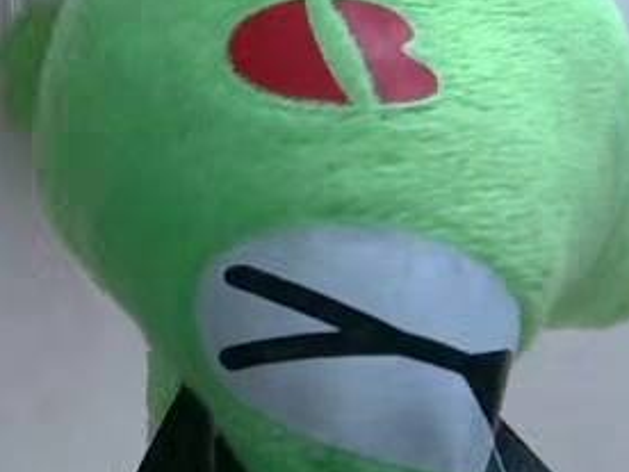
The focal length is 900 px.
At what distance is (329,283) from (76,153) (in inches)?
1.24

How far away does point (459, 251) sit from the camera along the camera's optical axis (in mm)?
66

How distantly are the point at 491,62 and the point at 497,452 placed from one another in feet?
0.102

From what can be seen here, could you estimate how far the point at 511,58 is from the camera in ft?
0.250

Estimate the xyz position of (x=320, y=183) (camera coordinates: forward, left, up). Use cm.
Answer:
(6.6, 0.0, 0.4)

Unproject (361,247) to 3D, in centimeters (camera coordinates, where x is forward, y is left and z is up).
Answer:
(6.4, -0.3, -0.1)

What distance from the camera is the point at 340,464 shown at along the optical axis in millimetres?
62

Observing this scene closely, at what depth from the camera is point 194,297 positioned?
6.9cm

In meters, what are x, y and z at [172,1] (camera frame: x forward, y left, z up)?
(0.078, 0.012, 0.021)

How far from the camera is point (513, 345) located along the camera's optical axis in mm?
70

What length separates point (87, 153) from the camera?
0.264 ft

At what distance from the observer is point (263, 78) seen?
0.071 meters

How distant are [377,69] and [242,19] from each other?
0.040ft

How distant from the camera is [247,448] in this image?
65mm

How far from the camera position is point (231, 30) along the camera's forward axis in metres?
0.074
